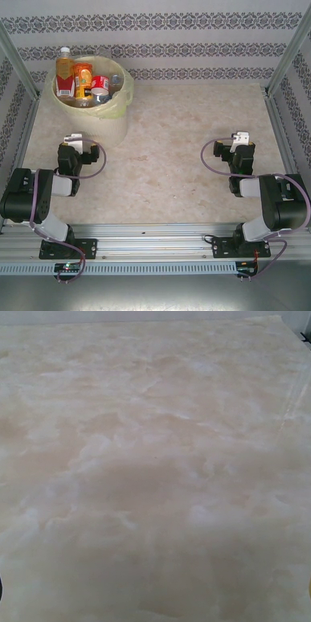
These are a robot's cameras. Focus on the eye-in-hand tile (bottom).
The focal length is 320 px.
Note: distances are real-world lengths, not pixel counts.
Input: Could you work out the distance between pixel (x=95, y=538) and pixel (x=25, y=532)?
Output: 45 millimetres.
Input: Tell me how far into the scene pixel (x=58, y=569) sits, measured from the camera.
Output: 186 millimetres.
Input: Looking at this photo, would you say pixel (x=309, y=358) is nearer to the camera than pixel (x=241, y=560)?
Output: Nope.
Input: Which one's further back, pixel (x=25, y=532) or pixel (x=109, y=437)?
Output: Pixel (x=109, y=437).
